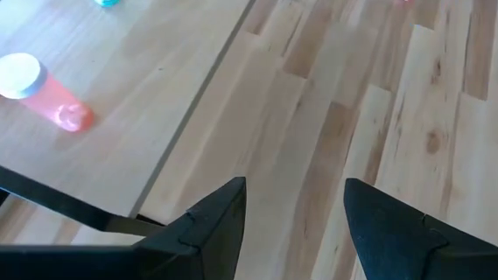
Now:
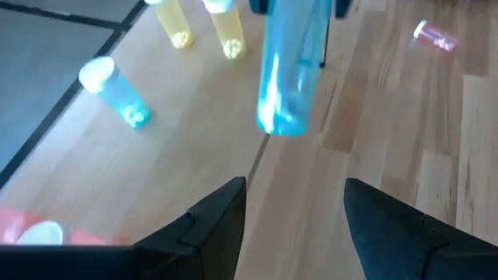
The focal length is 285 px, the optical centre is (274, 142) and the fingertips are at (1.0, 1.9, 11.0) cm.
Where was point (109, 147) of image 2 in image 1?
[75, 20]
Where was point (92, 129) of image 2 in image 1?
[54, 1]
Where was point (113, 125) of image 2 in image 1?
[78, 0]
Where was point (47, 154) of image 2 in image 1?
[2, 20]
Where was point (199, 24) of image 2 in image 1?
out of view
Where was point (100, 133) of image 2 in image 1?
[64, 6]
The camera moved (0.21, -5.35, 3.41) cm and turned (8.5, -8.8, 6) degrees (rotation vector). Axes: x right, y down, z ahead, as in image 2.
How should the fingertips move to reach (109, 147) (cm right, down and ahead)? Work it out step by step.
Match in image 1: (75, 20)
Lens distortion: small
Without the rotation = (75, 20) rotated by (-8.5, 8.8, -6) degrees = (133, 92)
Shift in y = 92 - 147 = -55 px
Pixels from centre = 92 - 142 = -50 px
Depth = (focal length * move down - pixels from centre * move ahead) / shift = (285 * (-5.35) - (-50) * 3.41) / (-55) = (-1524.75 - (-170.5)) / (-55) = -1354.25 / (-55) = 24.6 cm
Right of the camera = (x - centre x) * depth / focal length = (109 - 274) * 24.6 / 285 = -14.2 cm
Down from the camera = (y - centre y) * depth / focal length = (147 - 142) * 24.6 / 285 = 0.4 cm
From the fingertips = (right, down, depth) - fingertips = (-14.2, 0.4, 24.6) - (1.0, 1.9, 11.0) = (-15.2, -1.5, 13.6) cm
Would the fingertips close on that exact spot? no
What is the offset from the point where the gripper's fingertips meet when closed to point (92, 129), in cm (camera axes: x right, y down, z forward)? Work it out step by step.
Match in image 1: (54, 1)
Lens distortion: small
Without the rotation = (54, 1) rotated by (-8.5, 8.8, -6) degrees = (116, 79)
Shift in y = 79 - 129 = -50 px
Pixels from centre = 79 - 142 = -63 px
Depth = (focal length * move down - pixels from centre * move ahead) / shift = (285 * (-5.35) - (-63) * 3.41) / (-50) = (-1524.75 - (-214.83)) / (-50) = -1309.92 / (-50) = 26.2 cm
Right of the camera ~ -17.0 cm
Down from the camera ~ -1.2 cm
From the fingertips = (right, down, depth) - fingertips = (-17.0, -1.2, 26.2) - (1.0, 1.9, 11.0) = (-18.0, -3.1, 15.2) cm
Would the fingertips close on that exact spot? no
